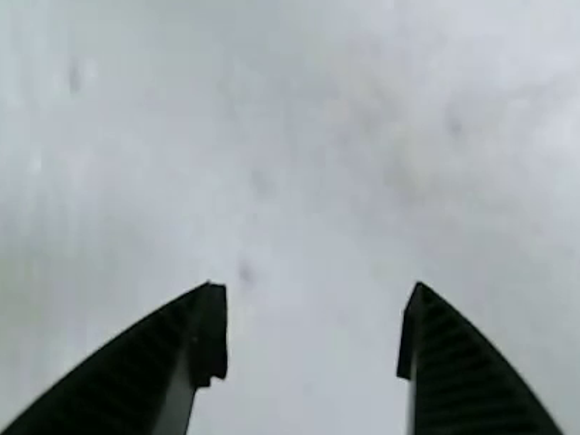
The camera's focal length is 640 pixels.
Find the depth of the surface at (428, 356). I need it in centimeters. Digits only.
10.8
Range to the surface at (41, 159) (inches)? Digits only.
9.6
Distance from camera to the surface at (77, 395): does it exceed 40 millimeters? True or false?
True.
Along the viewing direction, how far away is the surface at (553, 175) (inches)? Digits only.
9.4
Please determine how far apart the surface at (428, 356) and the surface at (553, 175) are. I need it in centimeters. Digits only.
15.5
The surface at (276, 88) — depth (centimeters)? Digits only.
24.8
